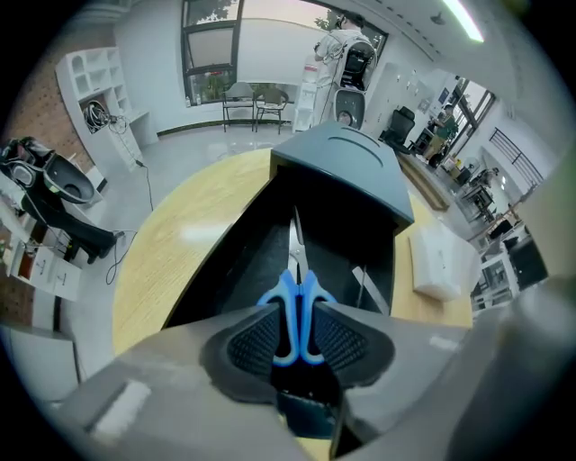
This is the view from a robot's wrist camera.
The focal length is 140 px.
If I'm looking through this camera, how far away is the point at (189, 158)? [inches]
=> Approximately 53 inches.
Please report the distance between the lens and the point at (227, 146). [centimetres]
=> It's about 155 centimetres away.
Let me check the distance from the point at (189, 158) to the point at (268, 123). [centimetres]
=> 159 centimetres
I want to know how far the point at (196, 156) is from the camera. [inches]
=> Roughly 54 inches.
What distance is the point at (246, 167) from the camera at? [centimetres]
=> Depth: 22 centimetres.
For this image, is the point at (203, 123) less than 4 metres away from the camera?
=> Yes
